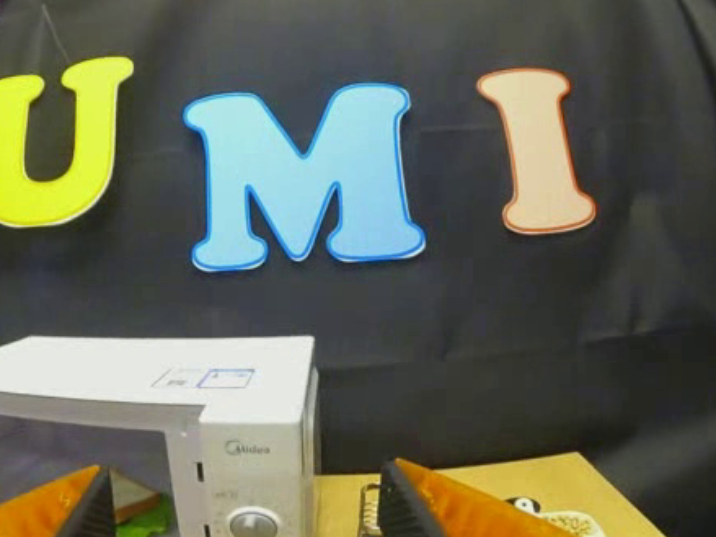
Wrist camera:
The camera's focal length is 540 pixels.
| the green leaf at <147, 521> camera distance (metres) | 0.45 |
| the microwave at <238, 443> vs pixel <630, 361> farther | pixel <630, 361> |
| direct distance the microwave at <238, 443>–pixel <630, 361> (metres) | 0.67 |
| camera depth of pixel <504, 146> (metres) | 0.79 |
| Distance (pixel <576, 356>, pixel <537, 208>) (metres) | 0.27 |
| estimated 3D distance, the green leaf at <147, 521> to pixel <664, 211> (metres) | 0.90 |
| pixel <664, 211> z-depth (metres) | 0.78 |
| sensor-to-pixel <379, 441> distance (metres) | 0.75 |
